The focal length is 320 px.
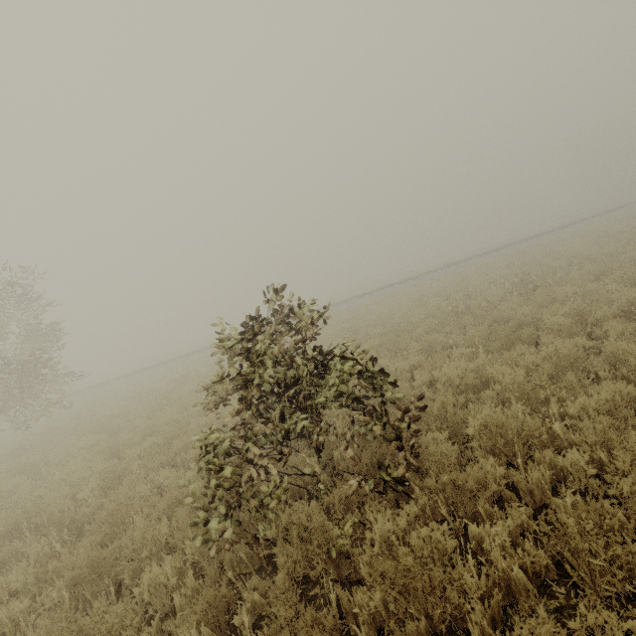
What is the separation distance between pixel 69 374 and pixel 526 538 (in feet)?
57.6

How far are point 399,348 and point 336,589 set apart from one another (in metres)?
7.48

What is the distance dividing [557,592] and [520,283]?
1379cm

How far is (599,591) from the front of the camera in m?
2.50

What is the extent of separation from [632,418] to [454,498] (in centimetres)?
237

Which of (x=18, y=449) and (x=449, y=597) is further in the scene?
(x=18, y=449)

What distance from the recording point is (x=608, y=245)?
15.2 metres

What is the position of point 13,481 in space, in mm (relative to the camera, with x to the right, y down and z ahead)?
(-8583, 4606, 8961)

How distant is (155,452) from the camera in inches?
279

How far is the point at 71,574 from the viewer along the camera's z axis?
13.2 ft

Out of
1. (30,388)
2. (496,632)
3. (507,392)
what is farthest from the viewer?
(30,388)

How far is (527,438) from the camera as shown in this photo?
4.26 m

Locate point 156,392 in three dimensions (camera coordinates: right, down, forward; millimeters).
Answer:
(-7827, 3589, 15414)

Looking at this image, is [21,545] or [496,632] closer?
[496,632]

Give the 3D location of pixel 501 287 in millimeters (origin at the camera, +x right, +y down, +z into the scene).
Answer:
(8225, -1360, 14266)

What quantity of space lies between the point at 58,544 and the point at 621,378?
9.40m

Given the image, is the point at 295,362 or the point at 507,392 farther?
the point at 507,392

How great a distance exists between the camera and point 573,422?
14.0 feet

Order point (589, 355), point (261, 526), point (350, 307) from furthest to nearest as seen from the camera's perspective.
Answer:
point (350, 307) > point (589, 355) > point (261, 526)

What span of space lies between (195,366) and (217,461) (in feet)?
64.4

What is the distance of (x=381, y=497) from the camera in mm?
4074
